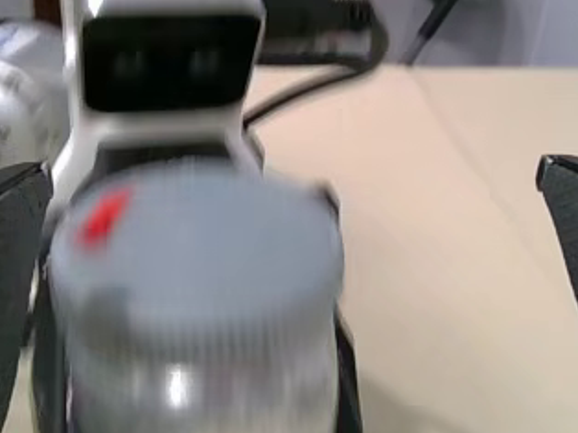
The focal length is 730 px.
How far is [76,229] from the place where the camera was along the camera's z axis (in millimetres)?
113

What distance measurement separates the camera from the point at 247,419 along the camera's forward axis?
0.103m

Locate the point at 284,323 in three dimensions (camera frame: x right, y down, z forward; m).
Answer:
(-0.001, 0.014, 0.102)

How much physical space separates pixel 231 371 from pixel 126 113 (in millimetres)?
98

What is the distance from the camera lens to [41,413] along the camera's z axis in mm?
134

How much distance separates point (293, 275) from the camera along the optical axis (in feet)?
0.355

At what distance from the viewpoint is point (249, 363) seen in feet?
0.329

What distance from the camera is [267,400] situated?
10.3 cm

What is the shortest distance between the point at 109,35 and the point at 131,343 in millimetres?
79

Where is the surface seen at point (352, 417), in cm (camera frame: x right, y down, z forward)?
(1.2, 3.7, 14.3)

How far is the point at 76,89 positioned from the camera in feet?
0.554

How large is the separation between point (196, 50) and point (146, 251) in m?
0.067

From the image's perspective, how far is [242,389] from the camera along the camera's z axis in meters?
0.101

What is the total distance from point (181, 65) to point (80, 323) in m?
0.080

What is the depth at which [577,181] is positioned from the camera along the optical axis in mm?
96

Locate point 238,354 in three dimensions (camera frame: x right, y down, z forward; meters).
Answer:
(-0.007, 0.018, 0.099)
